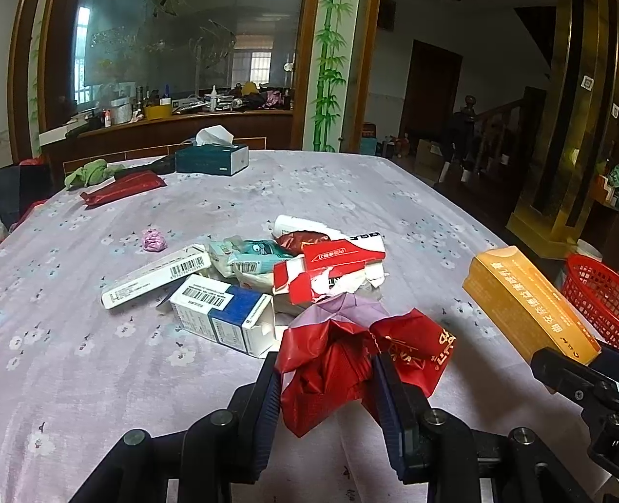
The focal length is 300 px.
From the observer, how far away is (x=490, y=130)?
2.75 meters

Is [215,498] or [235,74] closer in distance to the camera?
[215,498]

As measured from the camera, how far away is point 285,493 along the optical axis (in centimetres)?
12.1

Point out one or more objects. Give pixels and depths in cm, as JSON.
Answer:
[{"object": "green cloth", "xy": [89, 173], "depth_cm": 54.4}, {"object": "orange box", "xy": [528, 304], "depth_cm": 13.9}, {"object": "crumpled red wrapper", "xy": [333, 377], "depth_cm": 9.3}, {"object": "tissue box", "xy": [213, 158], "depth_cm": 58.5}, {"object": "red packet", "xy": [125, 187], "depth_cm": 49.2}]

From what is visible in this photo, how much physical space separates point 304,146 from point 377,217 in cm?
102.2

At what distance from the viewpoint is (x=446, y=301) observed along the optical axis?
0.922 ft

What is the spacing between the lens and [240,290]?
0.22 meters

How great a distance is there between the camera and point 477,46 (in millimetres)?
3682

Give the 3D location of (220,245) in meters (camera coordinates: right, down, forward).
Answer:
(-0.088, -0.007, 0.289)

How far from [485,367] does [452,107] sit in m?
5.34

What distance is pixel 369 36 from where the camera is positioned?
1.01 m

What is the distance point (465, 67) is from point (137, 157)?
5194 millimetres

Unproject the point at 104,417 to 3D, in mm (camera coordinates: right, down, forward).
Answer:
(-145, 107, 146)

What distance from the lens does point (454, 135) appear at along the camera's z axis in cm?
283.2

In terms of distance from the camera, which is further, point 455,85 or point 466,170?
point 455,85

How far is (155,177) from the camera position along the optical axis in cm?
54.8

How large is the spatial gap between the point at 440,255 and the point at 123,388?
37.5 centimetres
